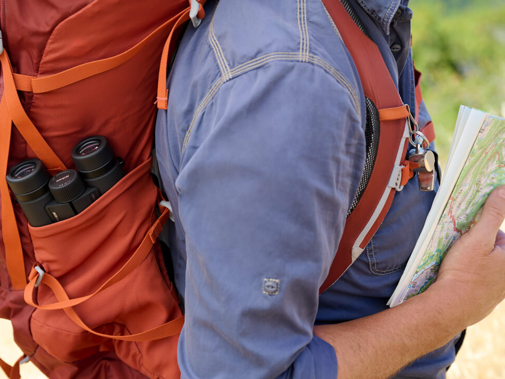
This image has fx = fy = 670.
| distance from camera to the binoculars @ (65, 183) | 27.3 inches |
